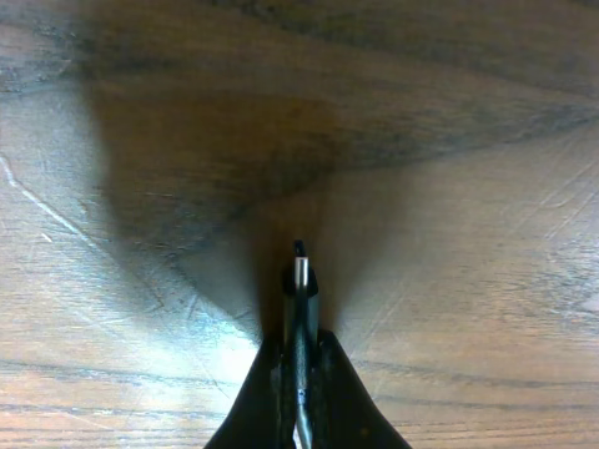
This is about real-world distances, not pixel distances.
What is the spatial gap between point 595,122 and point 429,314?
0.162 feet

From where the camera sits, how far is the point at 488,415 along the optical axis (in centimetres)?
12.1

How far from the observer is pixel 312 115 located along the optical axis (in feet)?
0.211

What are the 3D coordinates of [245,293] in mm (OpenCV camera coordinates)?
(-11, 14, 83)

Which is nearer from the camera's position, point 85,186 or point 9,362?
point 85,186

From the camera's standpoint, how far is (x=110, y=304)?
0.080 metres

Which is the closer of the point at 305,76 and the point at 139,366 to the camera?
the point at 305,76

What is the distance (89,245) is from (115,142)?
21 mm

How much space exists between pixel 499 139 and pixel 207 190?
51 mm

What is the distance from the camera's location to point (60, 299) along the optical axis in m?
0.078

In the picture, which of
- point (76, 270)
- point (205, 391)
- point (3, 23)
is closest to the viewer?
point (3, 23)

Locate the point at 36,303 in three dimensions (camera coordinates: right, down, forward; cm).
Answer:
(-5.2, 1.6, 7.8)

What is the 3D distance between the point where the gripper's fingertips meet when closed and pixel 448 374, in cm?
4.4

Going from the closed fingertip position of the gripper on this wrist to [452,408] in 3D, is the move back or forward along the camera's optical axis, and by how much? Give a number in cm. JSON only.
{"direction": "forward", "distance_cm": 2.2}

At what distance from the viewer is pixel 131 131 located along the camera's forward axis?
62 mm

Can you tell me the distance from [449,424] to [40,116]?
0.129 meters

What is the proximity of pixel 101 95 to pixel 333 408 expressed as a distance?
0.060 m

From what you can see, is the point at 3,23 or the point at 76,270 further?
the point at 76,270

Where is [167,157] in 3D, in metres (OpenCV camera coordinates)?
(-0.021, -0.011, 0.065)

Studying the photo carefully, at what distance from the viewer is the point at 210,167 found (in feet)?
0.220

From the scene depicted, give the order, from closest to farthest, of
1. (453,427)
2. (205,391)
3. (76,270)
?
(76,270), (205,391), (453,427)

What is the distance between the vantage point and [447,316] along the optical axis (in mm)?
94

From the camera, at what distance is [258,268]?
0.263 feet

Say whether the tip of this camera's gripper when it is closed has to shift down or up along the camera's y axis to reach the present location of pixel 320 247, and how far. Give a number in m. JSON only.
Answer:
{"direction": "up", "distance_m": 0.030}

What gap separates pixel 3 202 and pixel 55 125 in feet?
0.059

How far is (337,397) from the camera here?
0.220 feet

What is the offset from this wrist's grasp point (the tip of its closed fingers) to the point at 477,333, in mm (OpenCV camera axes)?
(46, -8, 4)
